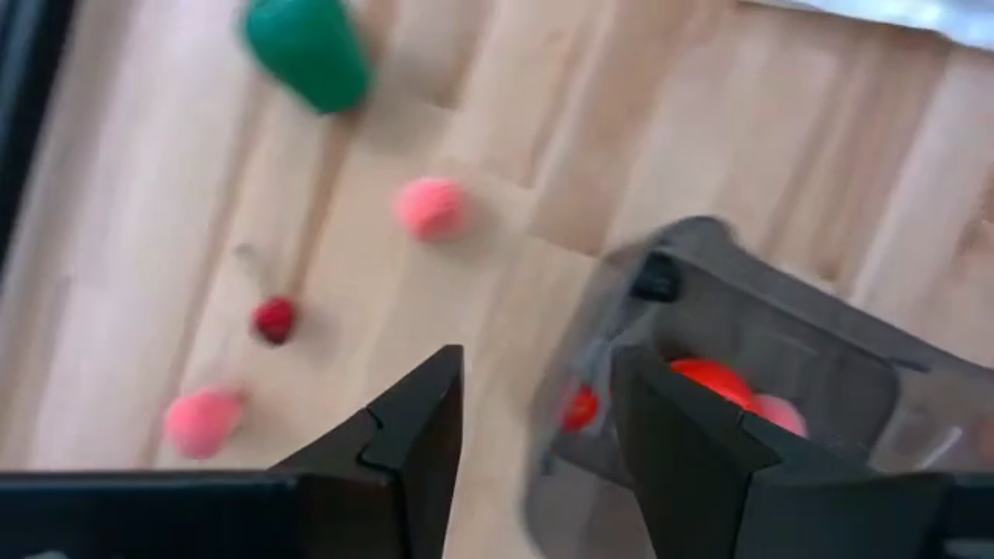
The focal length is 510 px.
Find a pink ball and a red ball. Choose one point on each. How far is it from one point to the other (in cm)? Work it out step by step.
Pink ball: at (429, 207), depth ≈ 22.9 cm
Red ball: at (274, 317), depth ≈ 23.8 cm
Offset in the image plane ≈ 9.1 cm
Depth offset = 23.8 - 22.9 = 0.9 cm
Straight-line distance = sqrt(offset in the image plane^2 + depth offset^2) = sqrt(9.1^2 + 0.9^2) = 9.1 cm
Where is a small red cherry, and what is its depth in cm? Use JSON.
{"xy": [581, 412], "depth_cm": 24.2}
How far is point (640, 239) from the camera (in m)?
0.26
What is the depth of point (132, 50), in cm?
23.9
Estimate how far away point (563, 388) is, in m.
0.26
